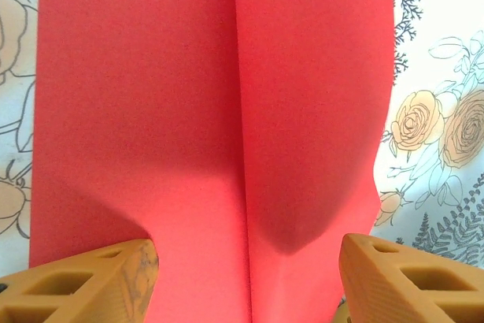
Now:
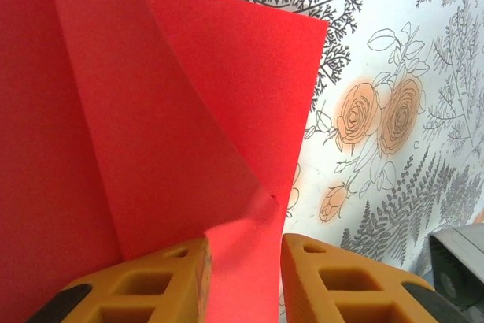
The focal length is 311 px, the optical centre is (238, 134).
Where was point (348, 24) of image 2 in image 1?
[406, 32]
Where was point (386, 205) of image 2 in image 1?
[449, 222]
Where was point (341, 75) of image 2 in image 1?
[397, 80]
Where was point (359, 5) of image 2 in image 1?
[419, 13]
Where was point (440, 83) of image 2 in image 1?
out of view
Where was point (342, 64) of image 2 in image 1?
[399, 71]
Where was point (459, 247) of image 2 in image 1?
out of view
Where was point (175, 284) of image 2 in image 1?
on the gripper
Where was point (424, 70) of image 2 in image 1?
out of view
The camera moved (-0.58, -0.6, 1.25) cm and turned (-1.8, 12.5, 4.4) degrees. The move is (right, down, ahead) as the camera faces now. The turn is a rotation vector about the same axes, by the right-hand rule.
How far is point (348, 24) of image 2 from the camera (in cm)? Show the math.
Match in image 1: (406, 32)
Lens distortion: small
With the camera's turn undone = (406, 32) rotated by (1.8, -12.5, -4.4) degrees = (320, 21)
Shift in x = 320 − 348 = -28 px
Pixels from centre = 320 − 238 = 82 px
Depth = (focal length × move right − pixels from centre × move ahead) / shift = (311 × (-0.58) − 82 × 1.25) / (-28) = (-180.38 − 102.5) / (-28) = -282.88 / (-28) = 10.1 cm
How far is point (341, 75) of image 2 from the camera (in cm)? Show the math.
Match in image 1: (397, 80)
Lens distortion: small
With the camera's turn undone = (397, 80) rotated by (1.8, -12.5, -4.4) degrees = (315, 66)
Shift in x = 315 − 341 = -26 px
Pixels from centre = 315 − 238 = 77 px
Depth = (focal length × move right − pixels from centre × move ahead) / shift = (311 × (-0.58) − 77 × 1.25) / (-26) = (-180.38 − 96.25) / (-26) = -276.63 / (-26) = 10.6 cm
